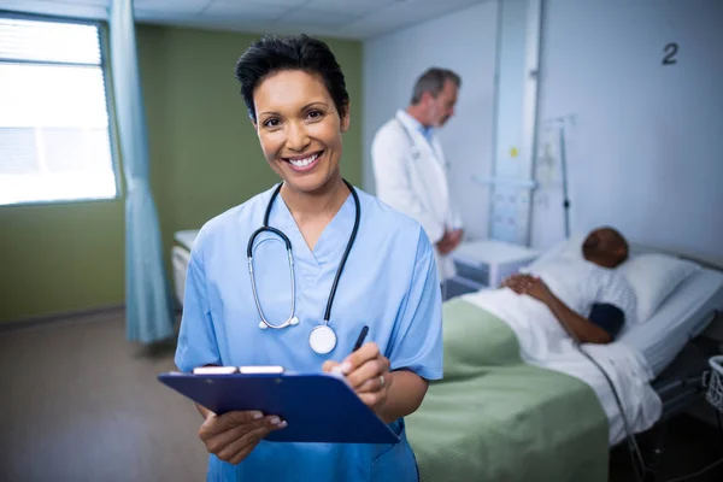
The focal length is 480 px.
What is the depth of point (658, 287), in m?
2.05
